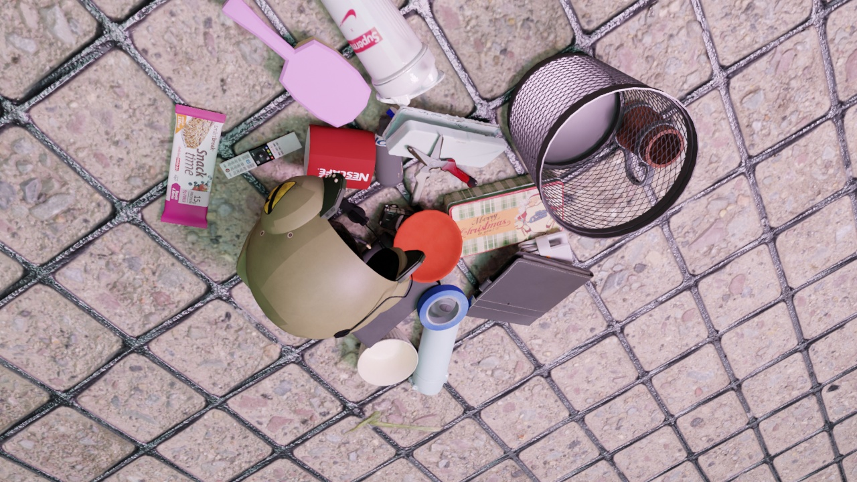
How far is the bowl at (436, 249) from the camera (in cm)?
102.1
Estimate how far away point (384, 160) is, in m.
0.93
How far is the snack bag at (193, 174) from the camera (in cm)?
92.5
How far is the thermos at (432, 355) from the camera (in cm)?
119.3
